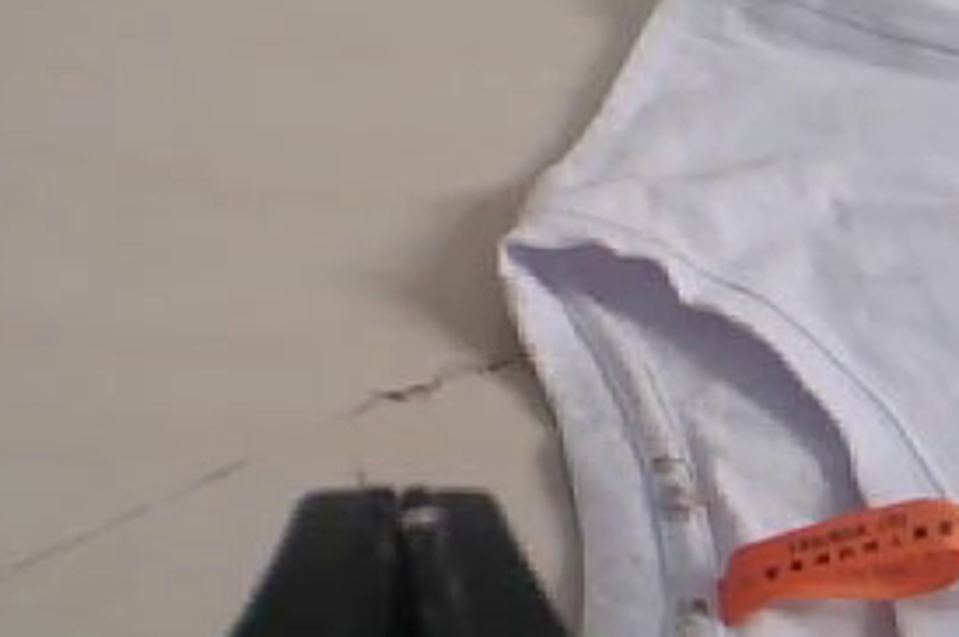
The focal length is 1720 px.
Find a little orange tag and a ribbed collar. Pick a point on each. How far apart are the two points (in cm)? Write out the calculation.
Little orange tag: at (855, 554), depth ≈ 32.6 cm
Ribbed collar: at (575, 407), depth ≈ 38.2 cm
Offset across the image ≈ 5.0 cm
Depth offset = 38.2 − 32.6 = 5.6 cm
Total distance = √(offset across the image² + depth offset²) = √(5.0² + 5.6²) = 7.5 cm
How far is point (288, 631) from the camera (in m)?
0.094
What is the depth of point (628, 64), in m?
0.494
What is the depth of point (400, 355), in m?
0.394
